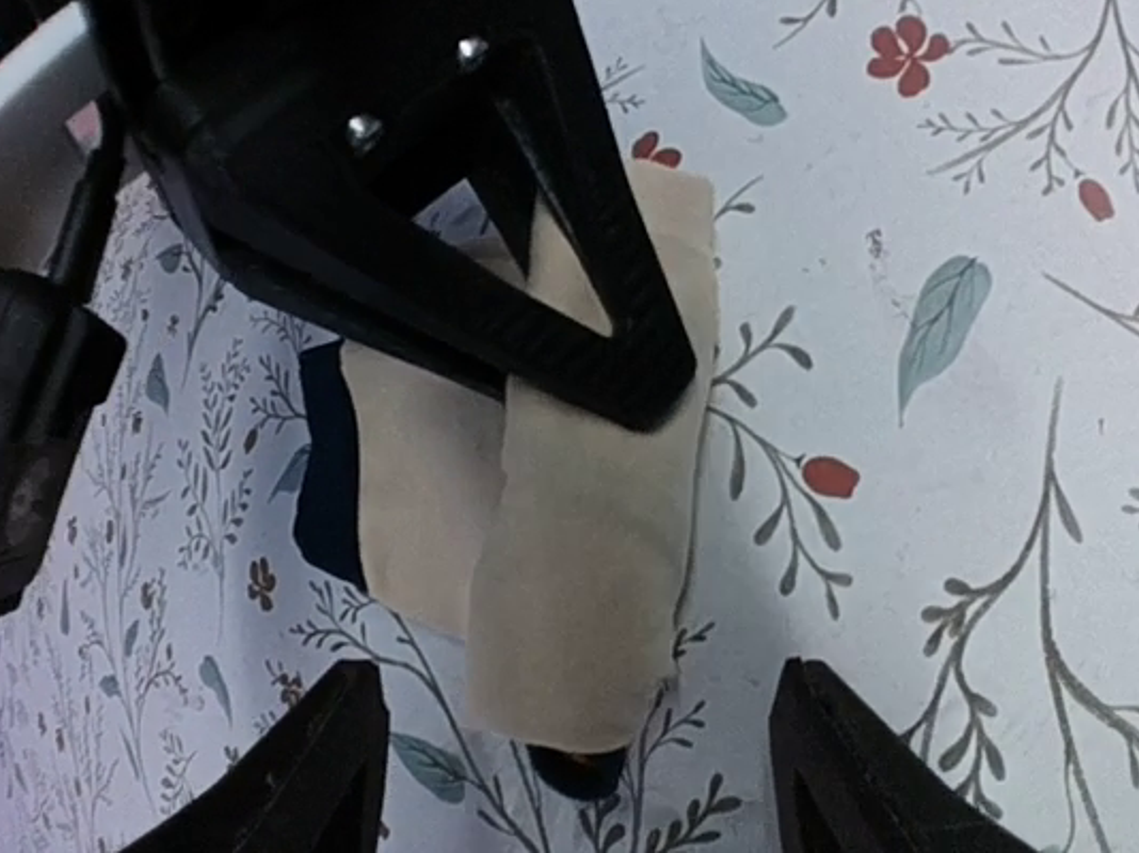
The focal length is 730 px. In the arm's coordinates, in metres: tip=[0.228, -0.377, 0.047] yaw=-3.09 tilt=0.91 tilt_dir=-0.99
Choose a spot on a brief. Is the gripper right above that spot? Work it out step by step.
Brief: pixel (585, 534)
Going straight down, the gripper lands at: (641, 679)
Offset right in the picture ≈ -0.004 m
Offset up in the picture ≈ 0.024 m
Picture right, in the arm's axes = (cos(yaw), sin(yaw)) = (cos(-3.09), sin(-3.09)) = (-0.999, -0.052)
Picture up, in the arm's axes = (-sin(yaw), cos(yaw)) = (0.052, -0.999)
Move = offset right × picture right + offset up × picture up = -0.004 × (-0.999, -0.052) + 0.024 × (0.052, -0.999) = (0.005, -0.024) m
New position = tip + move = (0.228, -0.377) + (0.005, -0.024) = (0.233, -0.401) m
Distance to move = √(0.005² + (-0.024)²) = 0.025 m
Lined up (within 0.02 m)? 0.025 ≥ 0.02, so no
